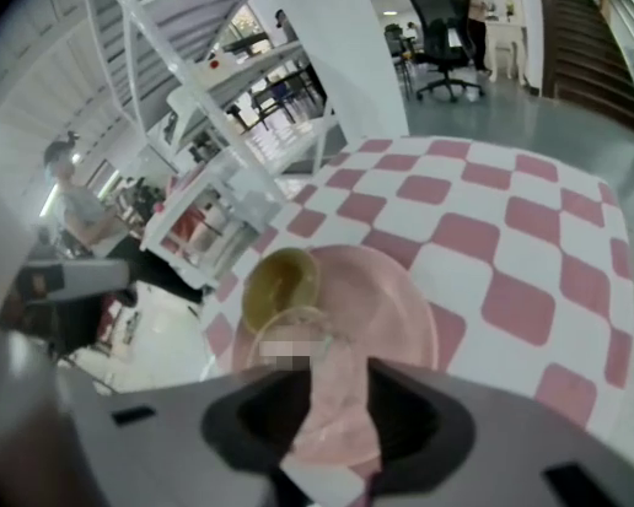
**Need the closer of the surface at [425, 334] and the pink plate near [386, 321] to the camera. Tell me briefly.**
That would be the surface at [425, 334].

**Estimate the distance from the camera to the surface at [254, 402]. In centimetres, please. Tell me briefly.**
The depth is 5.7 centimetres.

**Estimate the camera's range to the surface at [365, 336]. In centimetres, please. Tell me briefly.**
Depth: 18.6 centimetres.

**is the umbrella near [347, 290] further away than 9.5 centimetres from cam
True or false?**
This photo doesn't show any umbrella.

